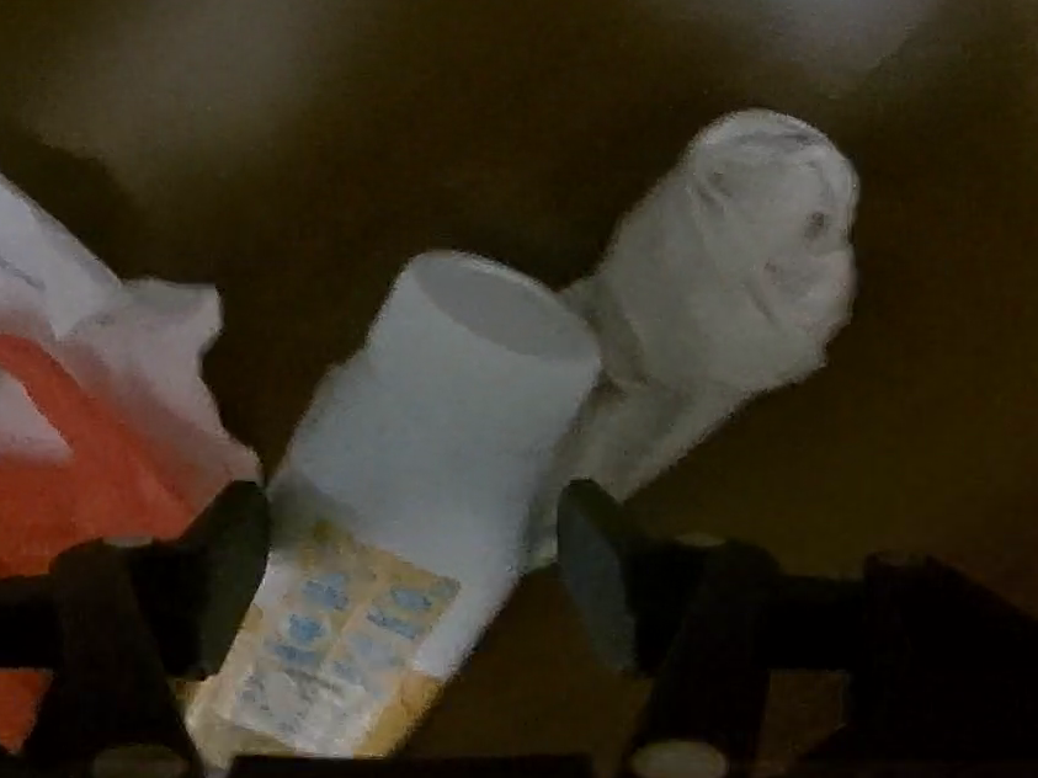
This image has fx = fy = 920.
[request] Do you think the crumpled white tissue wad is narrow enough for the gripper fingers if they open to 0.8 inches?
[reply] Nope
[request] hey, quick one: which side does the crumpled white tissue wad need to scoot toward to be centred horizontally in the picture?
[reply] Left
